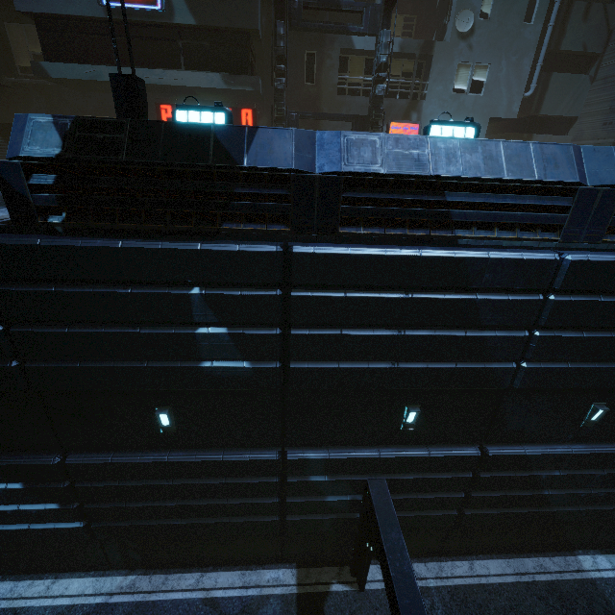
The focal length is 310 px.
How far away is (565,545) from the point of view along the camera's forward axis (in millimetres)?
11992

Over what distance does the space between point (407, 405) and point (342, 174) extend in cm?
617

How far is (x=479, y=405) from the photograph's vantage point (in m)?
8.59

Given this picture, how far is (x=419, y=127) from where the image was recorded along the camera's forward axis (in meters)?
15.0

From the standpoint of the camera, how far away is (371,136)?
6.31 meters

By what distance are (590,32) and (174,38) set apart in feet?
69.7

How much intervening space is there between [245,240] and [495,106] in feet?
57.9

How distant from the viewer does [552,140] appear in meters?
18.6

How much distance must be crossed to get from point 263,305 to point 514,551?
46.3 feet

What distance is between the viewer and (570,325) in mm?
7355

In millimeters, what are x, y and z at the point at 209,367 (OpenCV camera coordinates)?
(-2330, 1421, 7273)

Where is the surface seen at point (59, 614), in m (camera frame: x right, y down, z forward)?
(-7.99, 9.88, 9.89)

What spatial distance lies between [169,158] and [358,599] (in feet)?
47.2

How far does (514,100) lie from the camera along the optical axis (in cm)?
1628

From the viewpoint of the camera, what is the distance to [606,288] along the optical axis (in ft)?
22.9

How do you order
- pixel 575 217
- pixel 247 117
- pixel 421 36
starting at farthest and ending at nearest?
pixel 421 36 > pixel 247 117 > pixel 575 217

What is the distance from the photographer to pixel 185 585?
35.1ft

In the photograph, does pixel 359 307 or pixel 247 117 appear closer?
pixel 359 307

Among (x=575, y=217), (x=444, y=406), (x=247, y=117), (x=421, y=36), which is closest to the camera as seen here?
(x=575, y=217)

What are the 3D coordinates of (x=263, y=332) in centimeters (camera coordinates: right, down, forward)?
(-99, 58, 696)

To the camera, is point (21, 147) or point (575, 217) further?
point (575, 217)

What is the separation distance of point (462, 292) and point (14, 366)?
33.8ft
